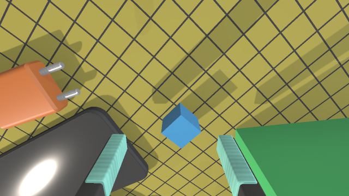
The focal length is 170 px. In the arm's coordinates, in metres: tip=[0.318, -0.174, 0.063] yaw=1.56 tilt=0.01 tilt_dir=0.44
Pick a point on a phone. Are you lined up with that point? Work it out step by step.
Phone: at (66, 158)
Spot straight below the gripper: (172, 141)
Gap right in the picture ≈ -0.085 m
Gap up in the picture ≈ -0.026 m
Picture right, in the arm's axes = (cos(yaw), sin(yaw)) = (cos(1.56), sin(1.56)) = (0.011, 1.000)
Picture up, in the arm's axes = (-sin(yaw), cos(yaw)) = (-1.000, 0.011)
Move = gap right × picture right + gap up × picture up = -0.085 × (0.011, 1.000) + (-0.026) × (-1.000, 0.011) = (0.025, -0.085) m
Goal = tip + move = (0.318, -0.174) + (0.025, -0.085) = (0.343, -0.259) m
Length of the move = √(0.025² + (-0.085)²) = 0.089 m
Lined up (within 0.02 m)? 0.089 ≥ 0.02, so no
